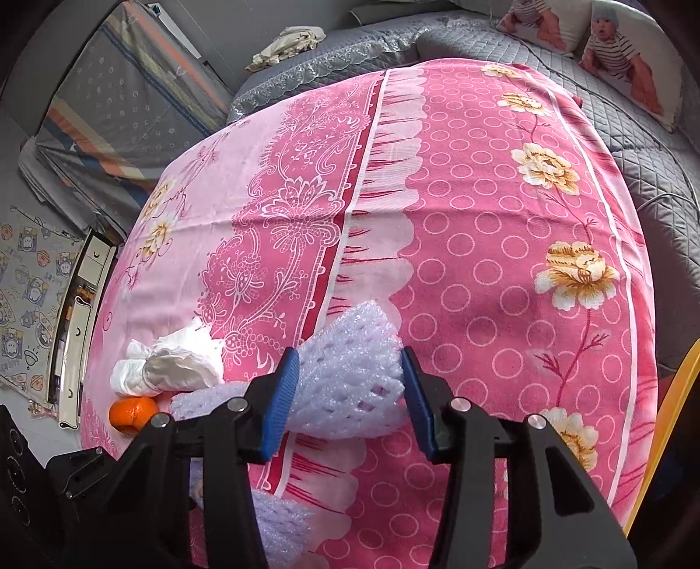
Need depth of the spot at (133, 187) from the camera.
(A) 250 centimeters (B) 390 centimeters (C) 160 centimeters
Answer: C
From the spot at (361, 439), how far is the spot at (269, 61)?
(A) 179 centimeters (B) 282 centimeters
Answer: A
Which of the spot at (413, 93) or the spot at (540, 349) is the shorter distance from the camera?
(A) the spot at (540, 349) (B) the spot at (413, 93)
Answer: A
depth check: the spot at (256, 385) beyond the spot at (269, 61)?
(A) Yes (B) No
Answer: B
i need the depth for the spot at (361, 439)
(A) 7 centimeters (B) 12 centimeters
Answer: B
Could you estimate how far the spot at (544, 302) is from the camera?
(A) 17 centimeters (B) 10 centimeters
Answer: B
